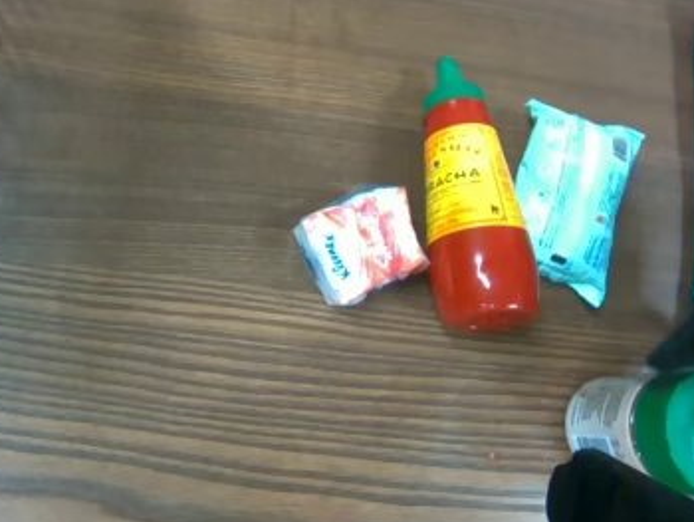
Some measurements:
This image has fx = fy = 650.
> Should a stitched panorama frame go on the right or left edge to reveal more space on the side of the gripper opposite the bottle at pixel column 478, row 237?
left
> Ranking the objects by how close they appear to the image's bottom edge, closest first, does the package at pixel column 579, row 153 rank above the bottle at pixel column 478, row 237?
no
> If this picture were projected onto a screen, which side would the bottle at pixel column 478, row 237 be on for the audience in front: right or left?
right
> Which way should the package at pixel column 579, row 153 slide to reach the farther side edge of the photo, right or left?
left
